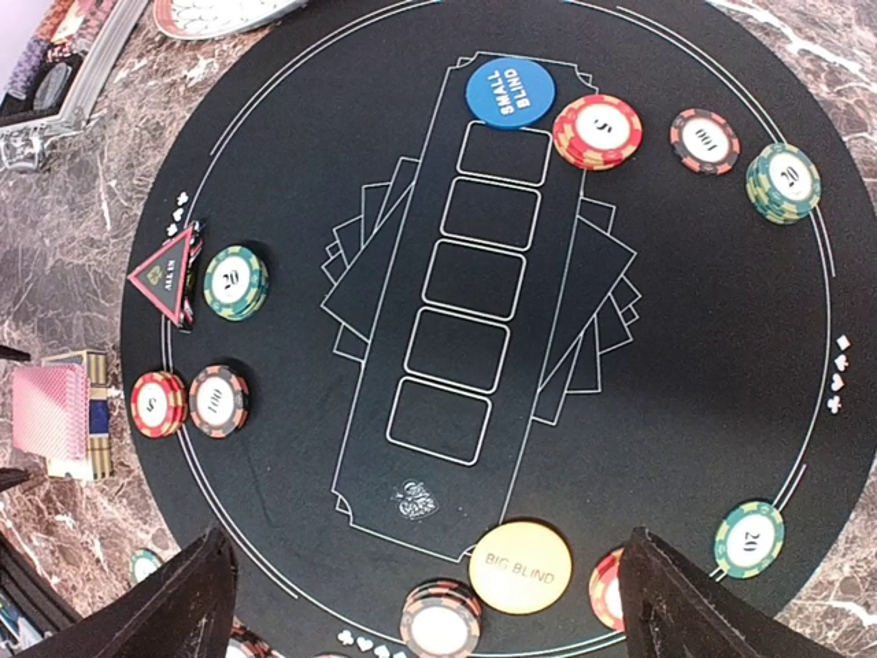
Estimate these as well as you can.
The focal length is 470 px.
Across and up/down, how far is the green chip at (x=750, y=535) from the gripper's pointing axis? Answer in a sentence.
Move 15.8 centimetres right and 8.0 centimetres down.
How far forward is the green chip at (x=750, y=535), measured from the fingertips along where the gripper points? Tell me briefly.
Around 5.5 centimetres forward.
